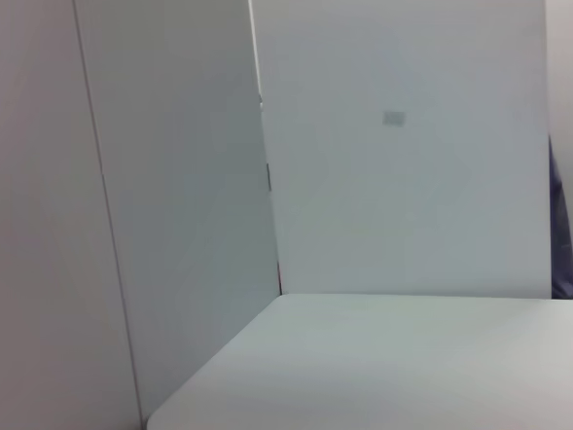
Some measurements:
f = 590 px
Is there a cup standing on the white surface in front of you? No, there isn't.
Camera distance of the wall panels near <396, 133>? ~893 mm
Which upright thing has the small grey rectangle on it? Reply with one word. Panel
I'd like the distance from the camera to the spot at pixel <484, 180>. ~866 mm
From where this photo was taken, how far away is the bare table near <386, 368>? ~686 mm
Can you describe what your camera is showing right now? I see an empty white surface with pale grey-white upright panels standing behind it and to its left. One panel has a small grey rectangular mark on it, and something dark blue shows at the right edge.
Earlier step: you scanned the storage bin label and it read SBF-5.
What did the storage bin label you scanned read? It read SBF-5.
